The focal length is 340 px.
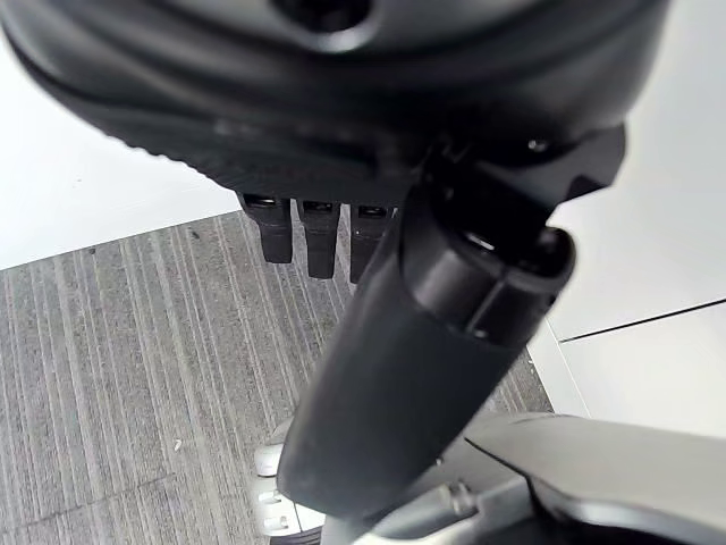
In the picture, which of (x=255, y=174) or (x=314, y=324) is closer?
(x=255, y=174)

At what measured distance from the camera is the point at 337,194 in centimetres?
7.5

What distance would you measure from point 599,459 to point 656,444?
0.011 metres

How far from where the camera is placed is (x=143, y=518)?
1.760ft

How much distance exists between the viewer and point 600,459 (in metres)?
0.068

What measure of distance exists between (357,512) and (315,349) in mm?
565

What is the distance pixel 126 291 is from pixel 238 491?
400mm

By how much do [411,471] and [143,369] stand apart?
670 mm

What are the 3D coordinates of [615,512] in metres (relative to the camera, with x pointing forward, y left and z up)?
(0.053, -0.037, -0.036)

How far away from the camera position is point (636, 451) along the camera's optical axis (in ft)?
0.218

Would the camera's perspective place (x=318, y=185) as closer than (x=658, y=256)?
Yes

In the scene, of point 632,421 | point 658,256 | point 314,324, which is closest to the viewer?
point 658,256

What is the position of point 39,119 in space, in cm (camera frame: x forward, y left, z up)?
(39.8, 39.8, 19.4)

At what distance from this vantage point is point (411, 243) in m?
0.053

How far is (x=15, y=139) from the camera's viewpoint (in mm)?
407

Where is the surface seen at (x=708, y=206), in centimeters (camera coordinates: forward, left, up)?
(30.0, -29.3, 7.0)

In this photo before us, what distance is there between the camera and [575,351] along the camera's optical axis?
1.884 ft

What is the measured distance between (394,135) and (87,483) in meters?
0.749

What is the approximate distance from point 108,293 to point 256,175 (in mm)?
715

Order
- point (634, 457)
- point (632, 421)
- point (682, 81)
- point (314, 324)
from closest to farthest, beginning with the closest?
point (634, 457) < point (682, 81) < point (632, 421) < point (314, 324)

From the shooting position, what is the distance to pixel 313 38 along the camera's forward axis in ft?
0.136

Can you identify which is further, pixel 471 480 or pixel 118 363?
pixel 118 363

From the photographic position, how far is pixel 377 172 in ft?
0.189
